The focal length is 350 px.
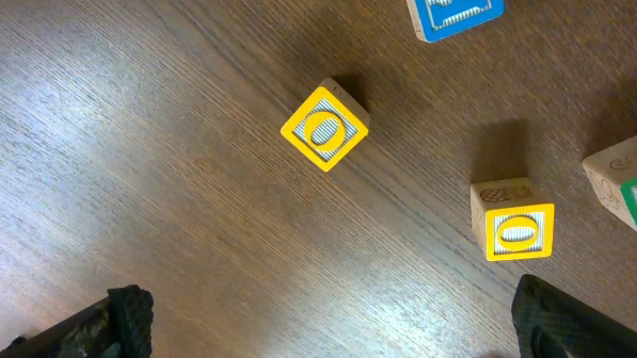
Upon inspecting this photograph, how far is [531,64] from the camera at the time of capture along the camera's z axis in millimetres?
163

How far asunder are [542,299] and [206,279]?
221 mm

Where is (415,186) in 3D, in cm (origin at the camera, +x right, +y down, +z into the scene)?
(5.5, 0.5, 19.7)

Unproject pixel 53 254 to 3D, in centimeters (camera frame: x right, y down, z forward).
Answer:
(-20.1, 5.7, 26.1)

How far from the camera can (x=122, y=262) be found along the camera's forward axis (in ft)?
0.83

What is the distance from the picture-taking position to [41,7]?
7.38 inches

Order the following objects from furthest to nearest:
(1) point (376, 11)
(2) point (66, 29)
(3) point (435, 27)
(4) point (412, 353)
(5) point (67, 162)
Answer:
(4) point (412, 353), (5) point (67, 162), (2) point (66, 29), (1) point (376, 11), (3) point (435, 27)

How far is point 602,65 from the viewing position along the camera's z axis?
15.9cm

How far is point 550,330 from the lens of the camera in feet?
0.23

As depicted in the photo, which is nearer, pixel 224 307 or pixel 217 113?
pixel 217 113

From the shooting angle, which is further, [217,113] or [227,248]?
[227,248]

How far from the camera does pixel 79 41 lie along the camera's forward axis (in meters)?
0.19

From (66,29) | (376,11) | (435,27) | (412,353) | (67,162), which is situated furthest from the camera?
(412,353)

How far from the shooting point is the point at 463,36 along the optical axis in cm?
16.3

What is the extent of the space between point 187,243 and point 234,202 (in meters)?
0.05

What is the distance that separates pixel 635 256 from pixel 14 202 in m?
0.40

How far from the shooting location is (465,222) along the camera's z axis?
0.658 feet

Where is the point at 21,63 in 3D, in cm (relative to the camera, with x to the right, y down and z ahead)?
(-17.3, -6.8, 20.2)

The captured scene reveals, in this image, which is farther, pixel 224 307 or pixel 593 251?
pixel 224 307

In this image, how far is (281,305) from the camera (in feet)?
0.81

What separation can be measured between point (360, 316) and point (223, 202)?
123mm

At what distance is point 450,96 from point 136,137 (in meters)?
0.18

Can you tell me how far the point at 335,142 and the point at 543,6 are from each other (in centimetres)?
11.1
